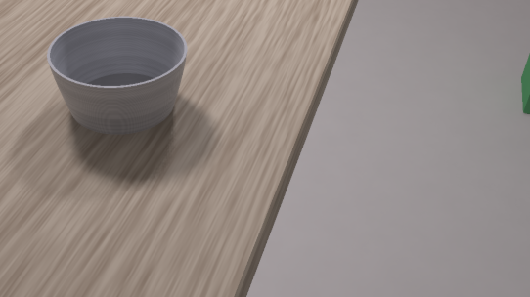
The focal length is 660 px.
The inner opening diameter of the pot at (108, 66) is 109 mm.
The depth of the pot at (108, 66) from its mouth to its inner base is 51 mm.
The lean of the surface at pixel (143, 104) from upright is 13 deg.
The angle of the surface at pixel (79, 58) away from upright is 13 deg.
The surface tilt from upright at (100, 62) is 15 deg.
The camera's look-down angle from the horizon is 39 deg.
